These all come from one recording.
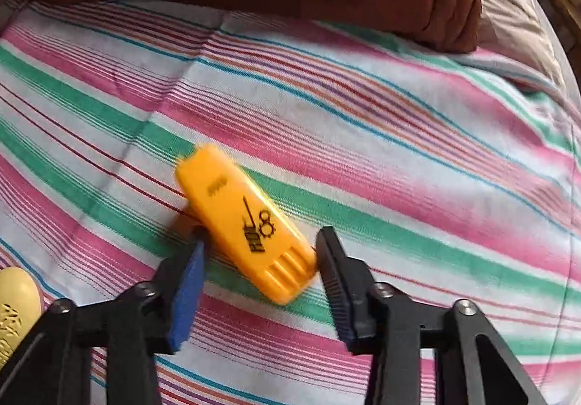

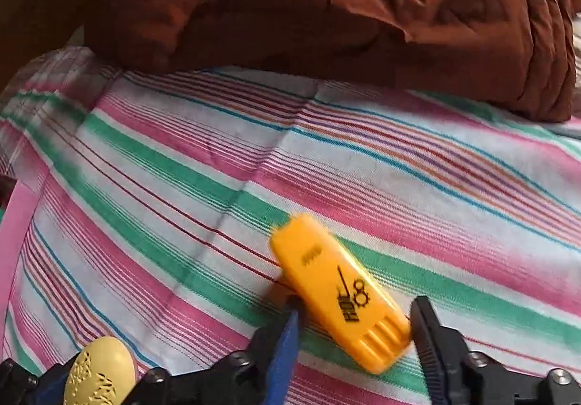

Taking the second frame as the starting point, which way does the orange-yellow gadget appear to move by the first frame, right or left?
left
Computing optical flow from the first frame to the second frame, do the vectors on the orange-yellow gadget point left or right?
right
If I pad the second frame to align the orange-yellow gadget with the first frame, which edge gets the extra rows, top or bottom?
bottom
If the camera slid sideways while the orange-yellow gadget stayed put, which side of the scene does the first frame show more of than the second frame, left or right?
right
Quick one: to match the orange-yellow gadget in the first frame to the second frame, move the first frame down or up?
down
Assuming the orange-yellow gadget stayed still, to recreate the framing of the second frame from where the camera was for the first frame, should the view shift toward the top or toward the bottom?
toward the top
